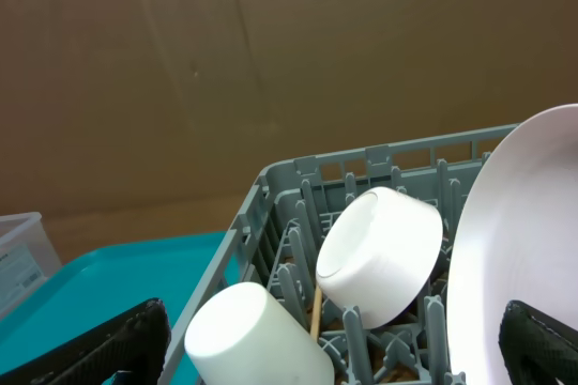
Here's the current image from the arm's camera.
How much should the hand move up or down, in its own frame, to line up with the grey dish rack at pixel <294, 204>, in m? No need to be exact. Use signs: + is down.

0.14

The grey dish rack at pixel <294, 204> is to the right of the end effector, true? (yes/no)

No.

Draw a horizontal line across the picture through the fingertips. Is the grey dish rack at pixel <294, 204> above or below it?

Above.

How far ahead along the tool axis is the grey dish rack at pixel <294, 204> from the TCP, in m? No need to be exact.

0.35

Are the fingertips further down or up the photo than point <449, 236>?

Down.

